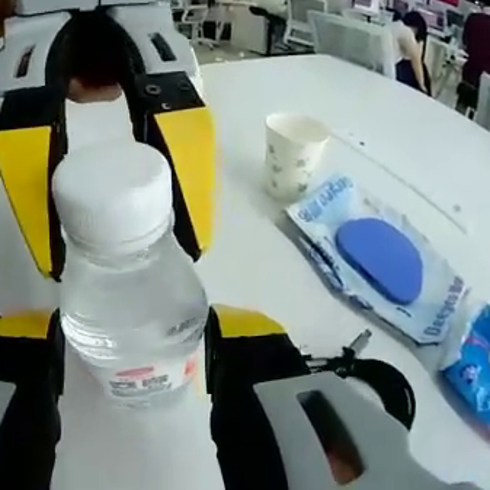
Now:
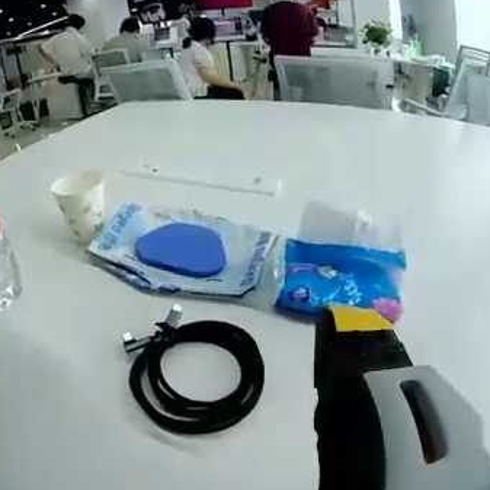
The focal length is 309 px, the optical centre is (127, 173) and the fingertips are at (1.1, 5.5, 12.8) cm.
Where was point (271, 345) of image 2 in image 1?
[422, 422]
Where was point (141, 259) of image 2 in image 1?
[340, 250]
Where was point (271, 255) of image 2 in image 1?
[462, 311]
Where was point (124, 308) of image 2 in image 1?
[305, 303]
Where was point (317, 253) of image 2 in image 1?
out of view
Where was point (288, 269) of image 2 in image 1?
[470, 337]
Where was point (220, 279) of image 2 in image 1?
[409, 314]
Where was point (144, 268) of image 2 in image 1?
[341, 262]
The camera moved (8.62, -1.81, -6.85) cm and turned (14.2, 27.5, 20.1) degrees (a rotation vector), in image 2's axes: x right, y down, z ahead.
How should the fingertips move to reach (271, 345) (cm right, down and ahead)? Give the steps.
In image 1: (422, 422)
Lens distortion: too large to triangulate
Depth by eye: about 22.6 cm
Right of the camera: about 13.0 cm
Down from the camera: about 15.6 cm
From the fingertips = (right, down, depth) - fingertips = (13.0, 15.6, 22.6) - (1.1, 5.5, 12.8) = (11.9, 10.1, 9.8) cm
Between the fingers? no
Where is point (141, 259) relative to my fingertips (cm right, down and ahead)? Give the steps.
In image 1: (340, 250)
Lens distortion: too large to triangulate
Depth by eye: about 36.0 cm
Right of the camera: about 1.7 cm
Down from the camera: about 10.3 cm
From the fingertips = (right, down, depth) - fingertips = (1.7, 10.3, 36.0) - (1.1, 5.5, 12.8) = (0.6, 4.8, 23.2) cm
Between the fingers? no
